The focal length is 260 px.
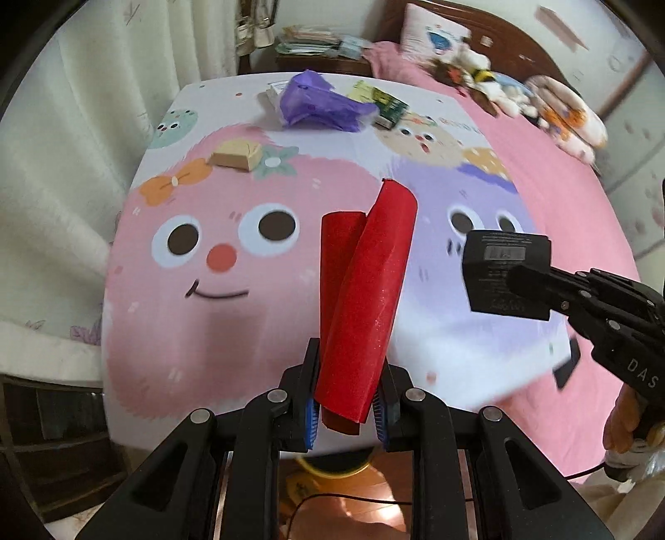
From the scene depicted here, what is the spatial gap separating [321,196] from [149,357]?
0.30 metres

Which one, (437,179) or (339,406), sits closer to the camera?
(339,406)

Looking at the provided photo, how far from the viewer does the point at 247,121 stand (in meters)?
0.39

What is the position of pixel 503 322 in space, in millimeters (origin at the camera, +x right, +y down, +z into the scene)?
(233, 58, 311)

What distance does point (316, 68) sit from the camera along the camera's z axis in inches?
41.33

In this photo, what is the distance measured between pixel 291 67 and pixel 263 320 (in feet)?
4.79

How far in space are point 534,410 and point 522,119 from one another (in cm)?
163.1

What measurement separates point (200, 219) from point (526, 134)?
1602 mm

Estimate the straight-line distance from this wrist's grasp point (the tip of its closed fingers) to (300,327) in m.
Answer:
0.14

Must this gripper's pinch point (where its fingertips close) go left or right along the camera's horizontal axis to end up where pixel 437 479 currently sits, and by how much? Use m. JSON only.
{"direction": "right", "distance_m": 0.023}

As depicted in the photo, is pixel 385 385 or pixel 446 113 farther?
pixel 446 113

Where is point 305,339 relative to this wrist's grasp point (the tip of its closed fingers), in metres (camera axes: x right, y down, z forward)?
(-0.038, 0.026, 0.132)

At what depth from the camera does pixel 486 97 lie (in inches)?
37.38

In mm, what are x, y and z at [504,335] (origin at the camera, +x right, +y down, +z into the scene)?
(231, 75, 304)

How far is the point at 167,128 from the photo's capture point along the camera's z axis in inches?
14.04

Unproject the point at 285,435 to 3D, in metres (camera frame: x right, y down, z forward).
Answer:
(-0.017, 0.046, 0.065)

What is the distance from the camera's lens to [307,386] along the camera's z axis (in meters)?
0.08

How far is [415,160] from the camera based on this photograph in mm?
405

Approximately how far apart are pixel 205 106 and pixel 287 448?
23.92 inches

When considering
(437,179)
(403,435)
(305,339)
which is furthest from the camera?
(437,179)

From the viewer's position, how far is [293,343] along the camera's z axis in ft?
0.85

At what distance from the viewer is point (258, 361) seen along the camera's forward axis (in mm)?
246

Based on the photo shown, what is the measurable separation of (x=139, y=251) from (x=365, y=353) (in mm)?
337

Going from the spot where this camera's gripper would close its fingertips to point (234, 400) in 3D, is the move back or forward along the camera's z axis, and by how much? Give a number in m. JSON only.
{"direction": "forward", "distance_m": 0.097}

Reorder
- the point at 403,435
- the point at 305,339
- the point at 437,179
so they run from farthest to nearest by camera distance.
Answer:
the point at 437,179, the point at 305,339, the point at 403,435

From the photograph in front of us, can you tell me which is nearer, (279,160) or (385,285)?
(385,285)

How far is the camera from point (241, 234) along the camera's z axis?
29.5 cm
